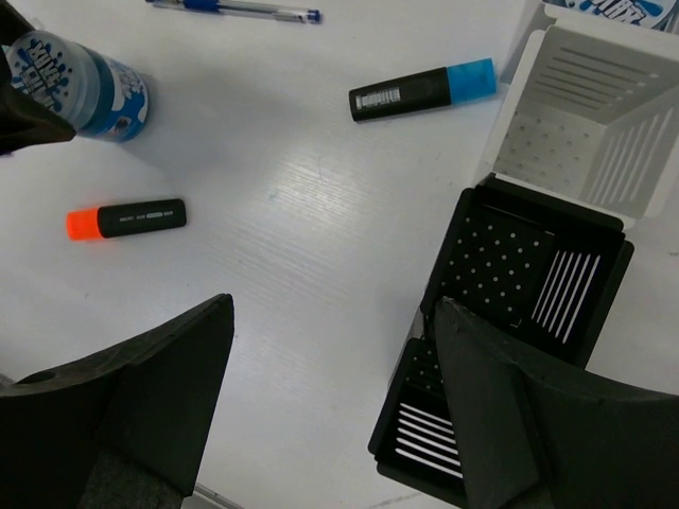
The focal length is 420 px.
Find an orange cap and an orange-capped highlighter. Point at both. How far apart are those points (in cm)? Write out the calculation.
Orange cap: at (81, 222), depth ≈ 35.0 cm
Orange-capped highlighter: at (109, 222), depth ≈ 34.6 cm
Offset across the image ≈ 2.7 cm
Depth offset = 35.0 − 34.6 = 0.4 cm
Distance = √(offset across the image² + depth offset²) = √(2.7² + 0.4²) = 2.7 cm
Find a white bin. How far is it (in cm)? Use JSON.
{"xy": [586, 132], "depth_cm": 29.1}
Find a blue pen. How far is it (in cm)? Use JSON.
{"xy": [310, 16], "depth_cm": 31.8}
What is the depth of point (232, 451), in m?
0.35
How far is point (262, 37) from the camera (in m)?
0.33
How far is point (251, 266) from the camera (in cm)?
34.2
